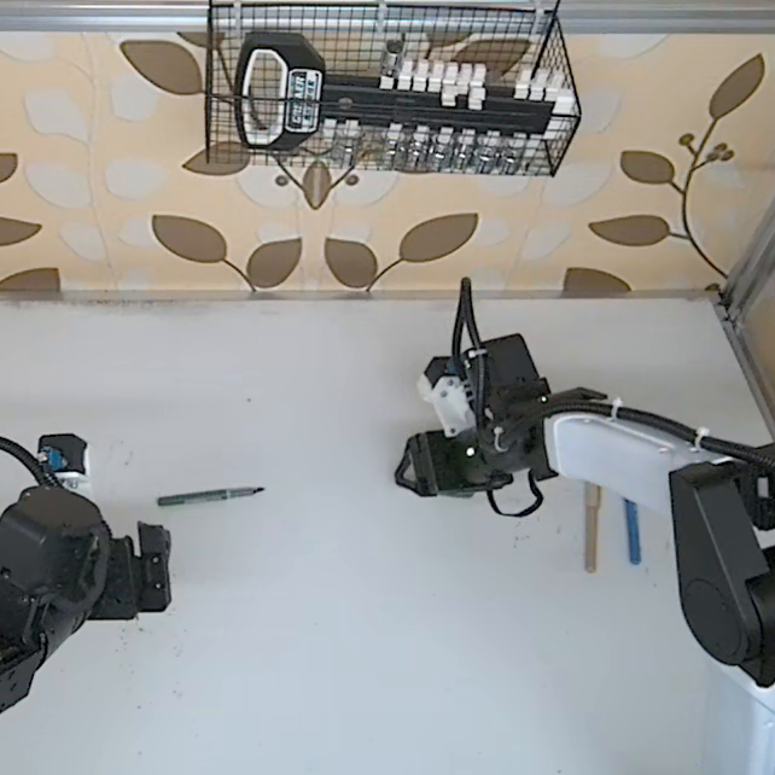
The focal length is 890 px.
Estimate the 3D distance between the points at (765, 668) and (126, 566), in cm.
43.5
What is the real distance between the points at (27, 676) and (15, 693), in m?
0.012
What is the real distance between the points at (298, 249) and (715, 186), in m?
0.529
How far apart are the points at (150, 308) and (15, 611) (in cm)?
70.4
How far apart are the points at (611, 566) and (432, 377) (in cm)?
28.2
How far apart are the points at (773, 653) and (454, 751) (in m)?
0.388
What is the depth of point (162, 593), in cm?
70.0
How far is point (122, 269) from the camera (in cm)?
122.3
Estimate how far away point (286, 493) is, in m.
1.028
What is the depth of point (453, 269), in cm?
122.5
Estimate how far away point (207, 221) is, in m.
1.173
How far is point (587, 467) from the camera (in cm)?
69.2
